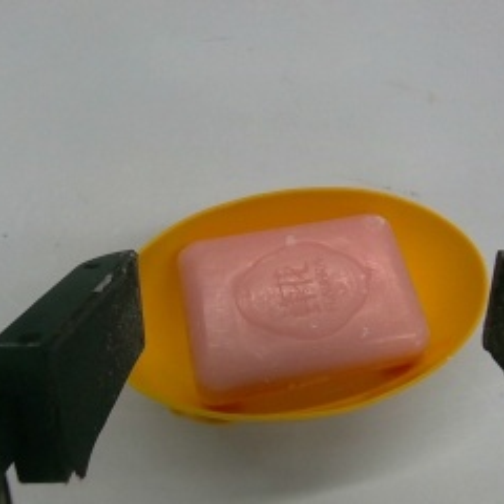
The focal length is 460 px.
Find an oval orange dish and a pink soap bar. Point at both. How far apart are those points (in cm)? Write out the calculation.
Oval orange dish: pixel (442, 257), depth ≈ 16.4 cm
Pink soap bar: pixel (303, 307), depth ≈ 14.5 cm
Gap across the image ≈ 5.4 cm
Depth gap = 16.4 - 14.5 = 1.9 cm
Straight-line distance = √(gap across the image² + depth gap²) = √(5.4² + 1.9²) = 5.7 cm
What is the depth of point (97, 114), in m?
0.242
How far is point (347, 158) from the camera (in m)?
0.243
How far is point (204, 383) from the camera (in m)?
0.136
